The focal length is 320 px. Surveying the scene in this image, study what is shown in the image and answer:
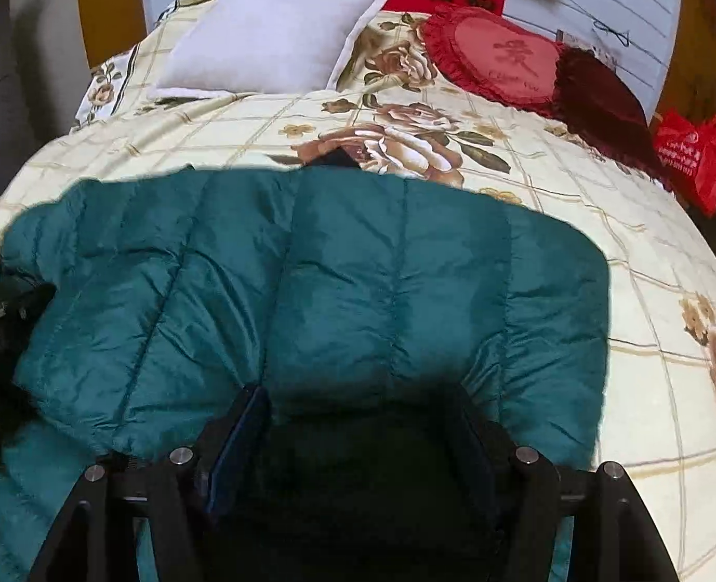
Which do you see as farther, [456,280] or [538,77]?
[538,77]

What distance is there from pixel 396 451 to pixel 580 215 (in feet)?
1.068

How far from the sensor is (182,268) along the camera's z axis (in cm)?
12.3

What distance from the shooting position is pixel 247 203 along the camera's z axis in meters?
0.138

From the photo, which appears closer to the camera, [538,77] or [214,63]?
[214,63]

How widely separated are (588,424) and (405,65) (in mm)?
826

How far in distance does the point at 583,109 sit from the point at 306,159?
2.701ft

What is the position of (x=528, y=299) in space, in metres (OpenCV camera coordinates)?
(0.071, 0.003, 0.120)

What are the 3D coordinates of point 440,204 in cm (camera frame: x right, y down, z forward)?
(3.9, -4.0, 14.3)

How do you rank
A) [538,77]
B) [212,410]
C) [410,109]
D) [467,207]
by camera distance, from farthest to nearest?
1. [538,77]
2. [410,109]
3. [467,207]
4. [212,410]

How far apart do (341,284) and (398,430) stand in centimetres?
5.7

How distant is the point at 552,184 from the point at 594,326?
10.89 inches

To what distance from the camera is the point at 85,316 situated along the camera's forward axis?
112 millimetres

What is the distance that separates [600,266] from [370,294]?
0.436ft

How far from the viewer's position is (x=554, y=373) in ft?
0.354

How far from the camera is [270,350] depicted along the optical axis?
0.112 m

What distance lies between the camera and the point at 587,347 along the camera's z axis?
11.4cm

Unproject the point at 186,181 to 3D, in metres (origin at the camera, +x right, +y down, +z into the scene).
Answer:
(-0.092, -0.061, 0.149)

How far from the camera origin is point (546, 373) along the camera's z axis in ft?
0.354

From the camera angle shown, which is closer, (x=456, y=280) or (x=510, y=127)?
(x=456, y=280)

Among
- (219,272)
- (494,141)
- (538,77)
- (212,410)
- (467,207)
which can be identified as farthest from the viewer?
(538,77)

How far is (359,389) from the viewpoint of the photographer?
10.6cm

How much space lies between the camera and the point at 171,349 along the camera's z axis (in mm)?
109
